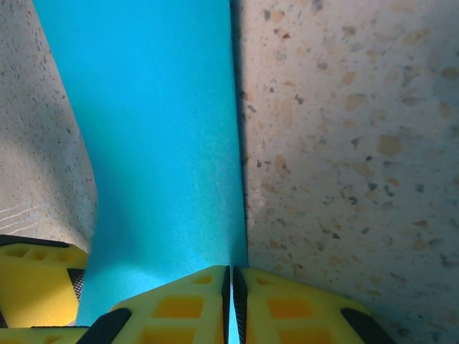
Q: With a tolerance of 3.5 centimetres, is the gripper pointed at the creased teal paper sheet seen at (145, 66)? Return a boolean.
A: False
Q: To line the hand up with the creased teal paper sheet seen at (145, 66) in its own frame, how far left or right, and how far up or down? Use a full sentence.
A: The alignment correction needed for the creased teal paper sheet seen at (145, 66) in the end effector's frame is 0.028 metres left and 0.064 metres up.
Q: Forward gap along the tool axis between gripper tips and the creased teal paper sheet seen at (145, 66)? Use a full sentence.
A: Ignoring sideways offset, the creased teal paper sheet seen at (145, 66) is ahead of the fingertips along the gripper's axis by 0.024 metres.
